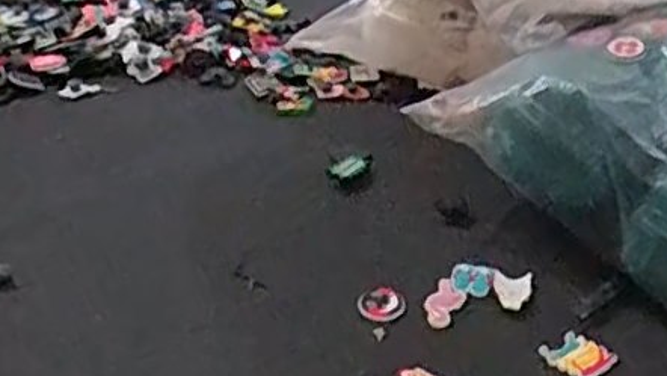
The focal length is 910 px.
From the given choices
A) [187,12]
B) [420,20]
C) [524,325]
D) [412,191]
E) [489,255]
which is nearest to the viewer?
[524,325]

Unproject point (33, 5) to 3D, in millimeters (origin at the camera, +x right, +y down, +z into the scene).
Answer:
(-283, -173, 879)

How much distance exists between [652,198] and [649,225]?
17 millimetres

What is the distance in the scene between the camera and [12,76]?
2.508ft

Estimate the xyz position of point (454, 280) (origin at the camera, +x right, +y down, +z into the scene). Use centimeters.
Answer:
(7.0, 5.3, 52.4)

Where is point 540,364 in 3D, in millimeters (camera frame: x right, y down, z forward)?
(108, 92, 469)

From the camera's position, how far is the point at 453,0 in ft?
2.269

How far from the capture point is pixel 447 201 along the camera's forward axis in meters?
0.588

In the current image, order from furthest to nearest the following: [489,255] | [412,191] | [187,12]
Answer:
[187,12], [412,191], [489,255]

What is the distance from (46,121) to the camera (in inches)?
27.85

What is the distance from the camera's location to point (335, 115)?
27.67 inches

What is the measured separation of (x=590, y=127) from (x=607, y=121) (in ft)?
0.034

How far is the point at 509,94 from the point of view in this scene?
0.520 m

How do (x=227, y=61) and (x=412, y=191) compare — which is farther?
(x=227, y=61)

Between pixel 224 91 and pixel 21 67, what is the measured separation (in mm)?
172

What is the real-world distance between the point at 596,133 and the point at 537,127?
0.035 m

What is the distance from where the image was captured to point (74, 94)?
74.2 centimetres

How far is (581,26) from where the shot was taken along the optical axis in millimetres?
553

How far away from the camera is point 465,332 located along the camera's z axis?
494mm

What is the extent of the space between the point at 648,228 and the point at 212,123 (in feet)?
1.132

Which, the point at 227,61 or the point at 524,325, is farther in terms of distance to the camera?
the point at 227,61

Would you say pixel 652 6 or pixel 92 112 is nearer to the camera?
pixel 652 6

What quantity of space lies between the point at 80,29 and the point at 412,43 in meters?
0.293
